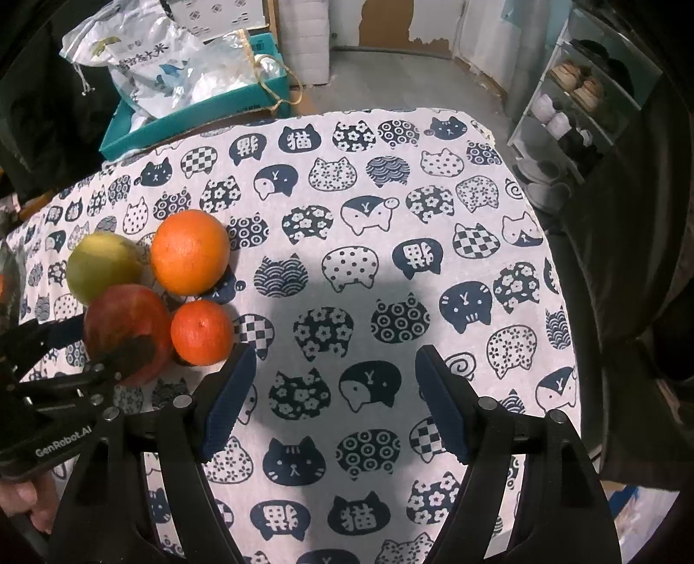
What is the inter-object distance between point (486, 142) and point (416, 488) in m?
0.30

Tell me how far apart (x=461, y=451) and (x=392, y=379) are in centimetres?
10.5

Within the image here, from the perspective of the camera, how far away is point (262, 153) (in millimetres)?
221

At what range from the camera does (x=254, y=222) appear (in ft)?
0.70

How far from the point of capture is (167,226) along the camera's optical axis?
0.16 meters

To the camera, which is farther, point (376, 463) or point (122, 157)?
point (122, 157)

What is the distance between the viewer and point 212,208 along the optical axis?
21.6 centimetres

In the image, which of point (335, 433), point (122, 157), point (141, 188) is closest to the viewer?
point (335, 433)

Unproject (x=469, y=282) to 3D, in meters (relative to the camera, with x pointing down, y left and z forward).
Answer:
(0.001, -0.098, 0.179)

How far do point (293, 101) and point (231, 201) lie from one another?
0.28 metres

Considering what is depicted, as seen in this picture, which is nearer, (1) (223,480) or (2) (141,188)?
(1) (223,480)

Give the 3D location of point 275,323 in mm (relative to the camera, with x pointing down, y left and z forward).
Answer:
(30, 42, 184)

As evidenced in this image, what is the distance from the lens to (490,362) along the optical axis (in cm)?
15.8

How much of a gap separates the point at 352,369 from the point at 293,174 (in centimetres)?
16.8

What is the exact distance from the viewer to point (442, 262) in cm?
18.9

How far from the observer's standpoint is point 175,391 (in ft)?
0.54

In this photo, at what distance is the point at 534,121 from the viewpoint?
62.2cm

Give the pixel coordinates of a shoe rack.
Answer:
(577, 109)
